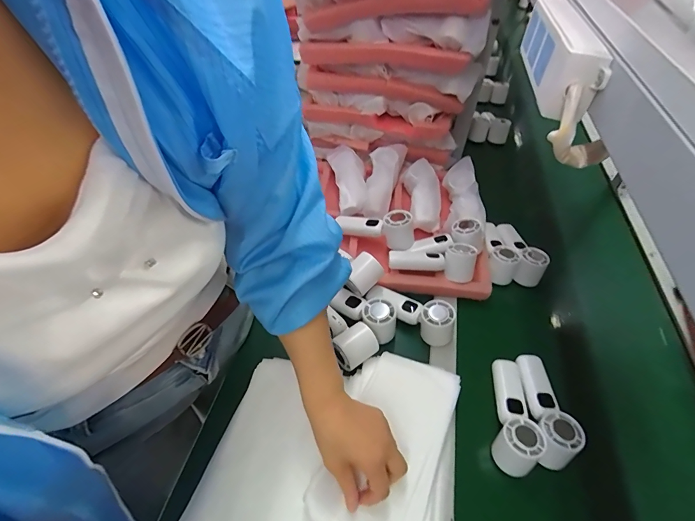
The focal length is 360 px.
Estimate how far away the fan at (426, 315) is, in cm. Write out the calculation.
Endpoints: (375, 285), (451, 342)
True span ≈ 15.7 cm
Span in pixels = √((451 − 375)² + (342 − 285)²) = 95 px
Depth = focal length × true span ÷ span in pixels = 360 × 15.7 ÷ 95 = 59.5 cm
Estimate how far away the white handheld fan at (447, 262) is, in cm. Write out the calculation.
Endpoints: (389, 252), (474, 270)
True span ≈ 15.6 cm
Span in pixels = √((474 − 389)² + (270 − 252)²) = 87 px
Depth = focal length × true span ÷ span in pixels = 360 × 15.6 ÷ 87 = 64.6 cm
